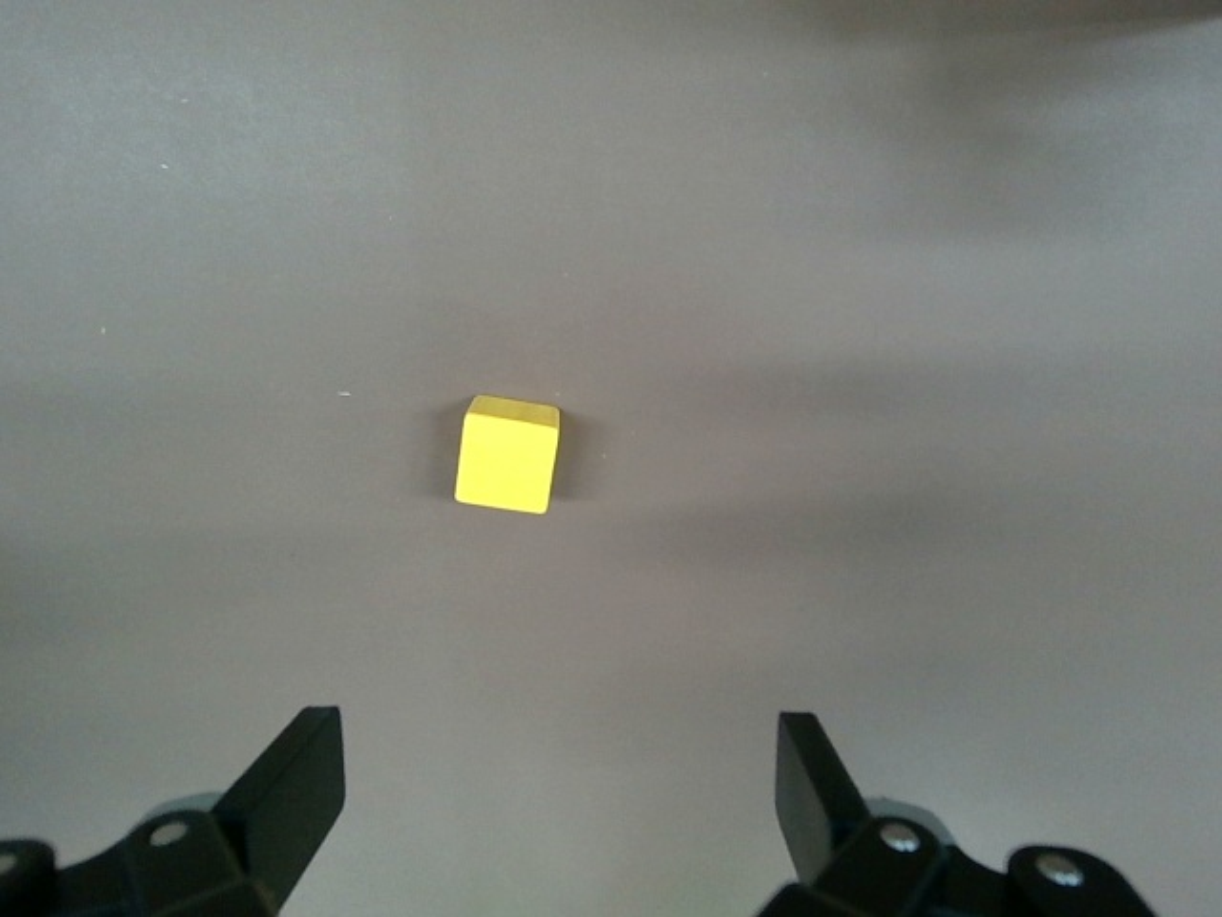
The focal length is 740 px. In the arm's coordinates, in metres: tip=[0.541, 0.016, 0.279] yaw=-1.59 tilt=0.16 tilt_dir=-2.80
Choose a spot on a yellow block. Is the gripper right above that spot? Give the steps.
Yellow block: at (510, 455)
Spot straight below the gripper: (563, 436)
Offset right in the image ≈ -0.027 m
Offset up in the image ≈ 0.001 m
Image right, in the arm's axes = (cos(yaw), sin(yaw)) = (cos(-1.59), sin(-1.59)) = (-0.019, -1.000)
Image up, in the arm's axes = (-sin(yaw), cos(yaw)) = (1.000, -0.019)
Move = offset right · image right + offset up · image up = -0.027 · (-0.019, -1.000) + 0.001 · (1.000, -0.019) = (0.002, 0.027) m
New position = tip + move = (0.541, 0.016) + (0.002, 0.027) = (0.543, 0.043) m
Length of the move = √(0.002² + 0.027²) = 0.027 m
Lined up (within 0.02 m)? 0.027 ≥ 0.02, so no
